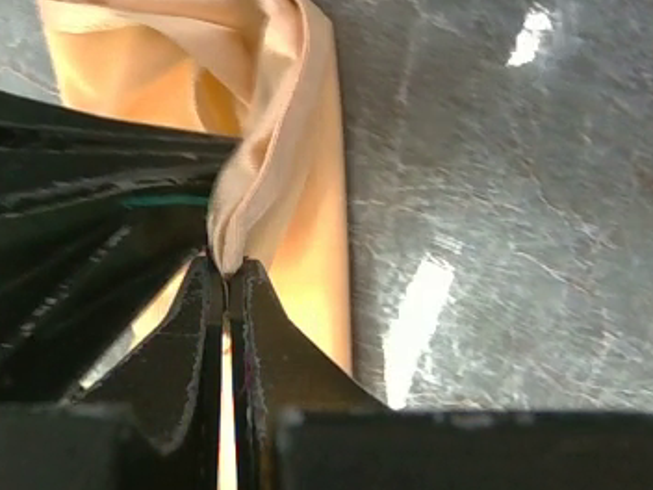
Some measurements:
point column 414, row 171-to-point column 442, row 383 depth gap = 2.7 centimeters
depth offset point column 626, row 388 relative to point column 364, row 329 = -4.2 centimeters
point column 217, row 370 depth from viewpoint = 9.2 centimeters
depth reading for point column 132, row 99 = 19.1 centimeters
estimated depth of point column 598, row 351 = 16.7 centimeters
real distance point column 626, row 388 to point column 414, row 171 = 6.5 centimeters
